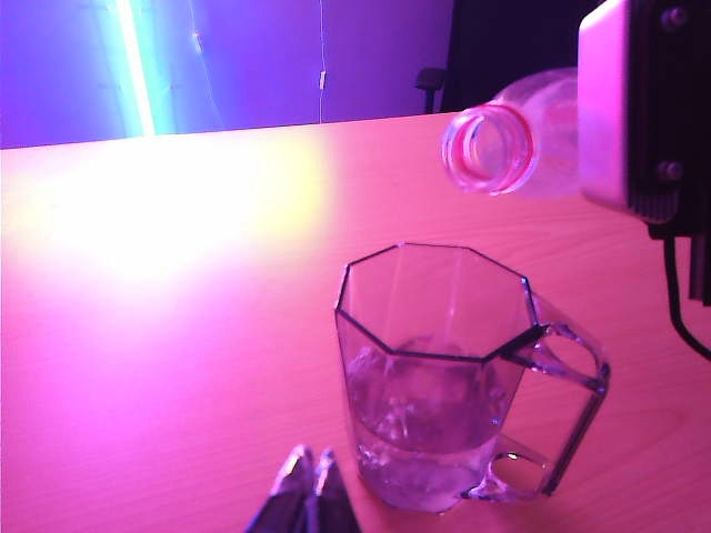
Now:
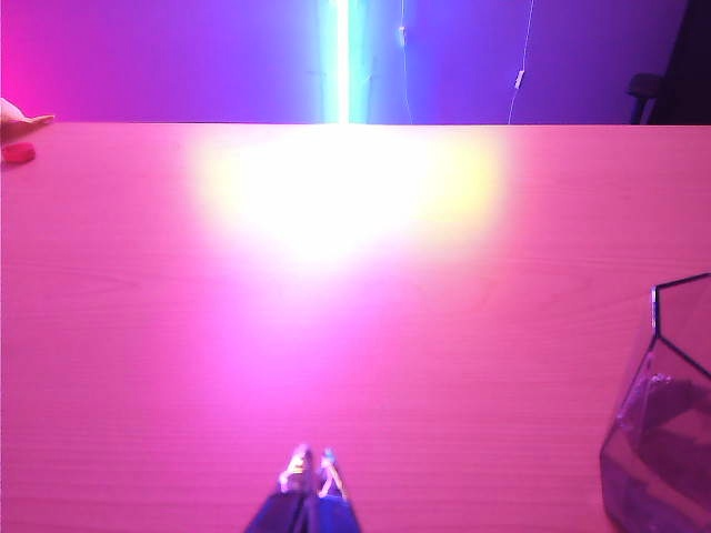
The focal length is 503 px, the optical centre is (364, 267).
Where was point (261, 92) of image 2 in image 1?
[46, 111]
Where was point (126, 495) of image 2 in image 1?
out of view
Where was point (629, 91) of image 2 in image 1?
[416, 85]
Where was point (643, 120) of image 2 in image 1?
[436, 110]
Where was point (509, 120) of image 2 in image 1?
[319, 119]
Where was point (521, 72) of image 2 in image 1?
[323, 73]
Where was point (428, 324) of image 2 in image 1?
[202, 336]
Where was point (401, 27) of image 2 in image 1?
[194, 32]
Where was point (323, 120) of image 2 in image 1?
[126, 135]
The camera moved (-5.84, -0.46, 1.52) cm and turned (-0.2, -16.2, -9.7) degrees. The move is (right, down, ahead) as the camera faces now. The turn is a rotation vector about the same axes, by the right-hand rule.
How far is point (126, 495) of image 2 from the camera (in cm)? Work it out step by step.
In image 1: out of view, so can't triangulate
Depth by eye ≈ 23.5 cm
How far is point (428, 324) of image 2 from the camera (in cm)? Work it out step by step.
In image 1: (202, 336)
Lens distortion: small
Without the rotation = (202, 336) rotated by (0.2, 16.2, 9.7) degrees = (340, 316)
Parallax in x = 340 - 428 = -88 px
Pixels from centre = 340 - 364 = -24 px
Depth = (focal length * move right - pixels from centre * move ahead) / parallax = (503 * (-5.84) - (-24) * 1.52) / (-88) = (-2937.52 - (-36.48)) / (-88) = -2901.04 / (-88) = 33.0 cm
